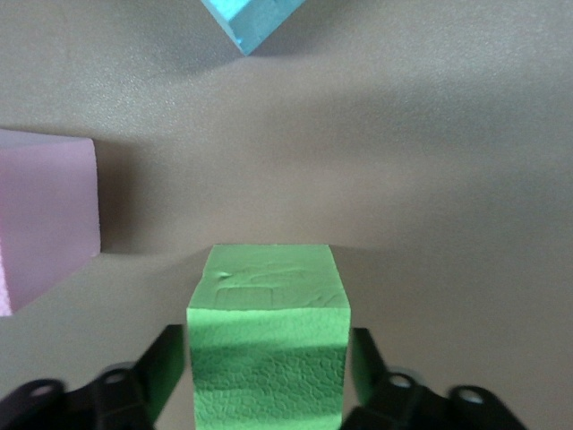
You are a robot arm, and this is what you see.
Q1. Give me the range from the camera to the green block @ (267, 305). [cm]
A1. 13.0cm

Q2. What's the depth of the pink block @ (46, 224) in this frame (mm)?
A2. 136mm

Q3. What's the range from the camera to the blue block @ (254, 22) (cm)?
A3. 12.0cm

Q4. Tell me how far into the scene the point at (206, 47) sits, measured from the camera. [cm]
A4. 15.5cm

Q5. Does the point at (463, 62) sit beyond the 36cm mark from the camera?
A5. nope

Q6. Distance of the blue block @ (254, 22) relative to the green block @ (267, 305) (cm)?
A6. 10.1cm

